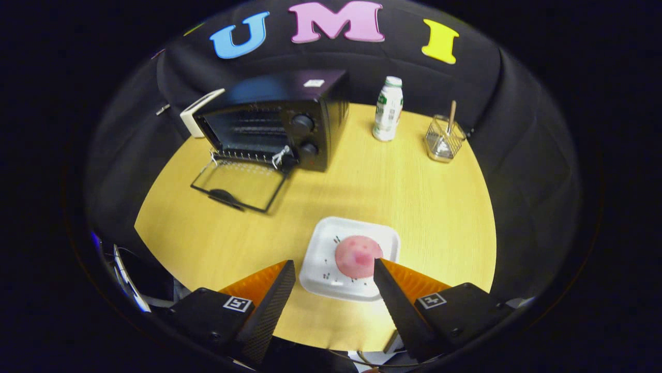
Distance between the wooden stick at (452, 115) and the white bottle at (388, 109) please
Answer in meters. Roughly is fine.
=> 0.21 m.
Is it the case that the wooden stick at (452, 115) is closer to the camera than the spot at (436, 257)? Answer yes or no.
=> No.
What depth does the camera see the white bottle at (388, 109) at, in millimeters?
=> 341 mm.
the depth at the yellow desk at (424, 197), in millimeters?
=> 327 mm.
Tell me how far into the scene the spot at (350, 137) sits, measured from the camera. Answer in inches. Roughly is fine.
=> 18 in.
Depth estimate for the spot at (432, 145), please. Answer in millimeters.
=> 376 mm.
